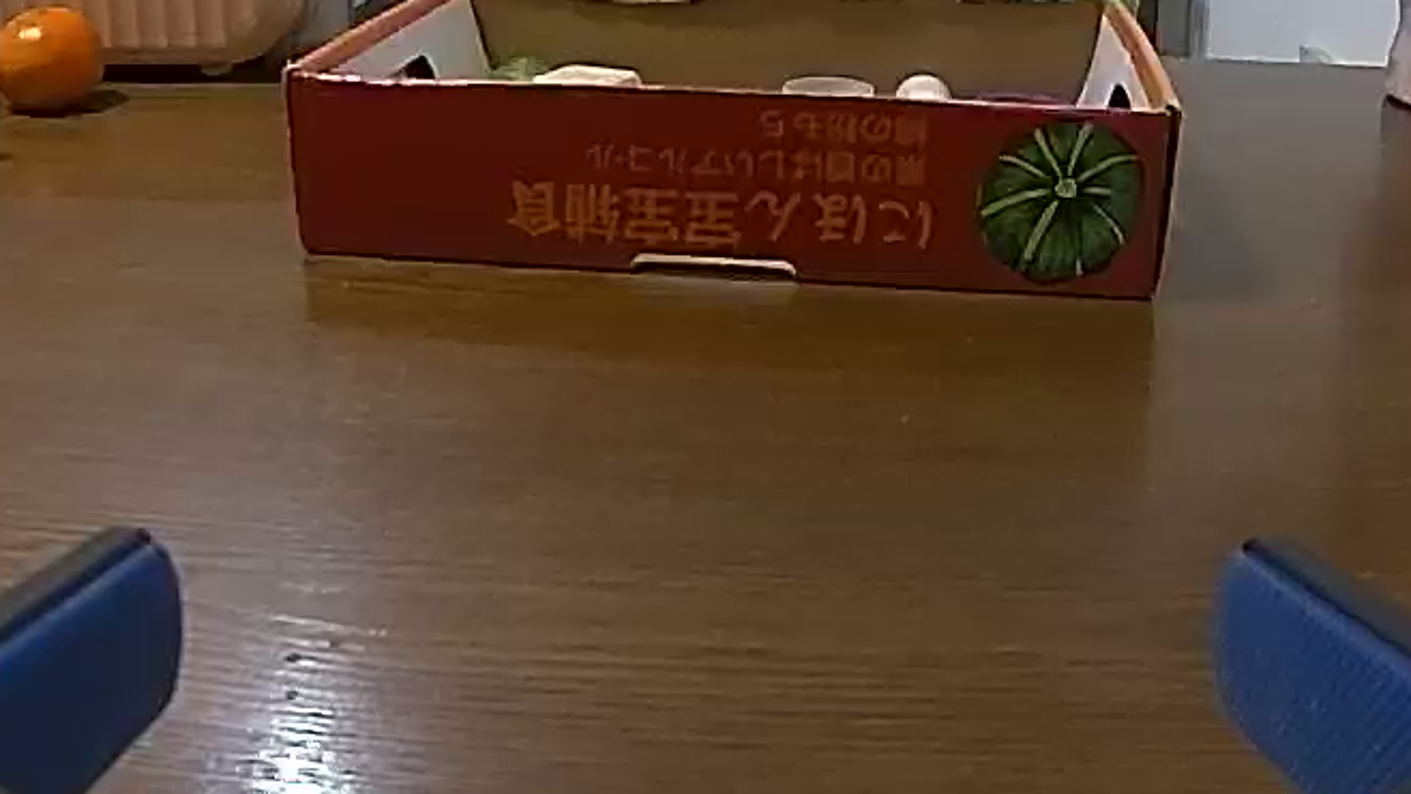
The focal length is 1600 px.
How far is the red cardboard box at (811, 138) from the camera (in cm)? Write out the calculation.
Physical size ≈ 32.4 cm
Edge pixels: (288, 118), (1173, 152)
Apparent size = sqrt((1173 - 288)^2 + (152 - 118)^2) = 886 px
Depth = focal length * physical size / apparent size = 1600 * 32.4 / 886 = 58.5 cm
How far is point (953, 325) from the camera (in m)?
0.543
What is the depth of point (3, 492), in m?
0.408
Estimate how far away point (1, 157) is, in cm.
73.9
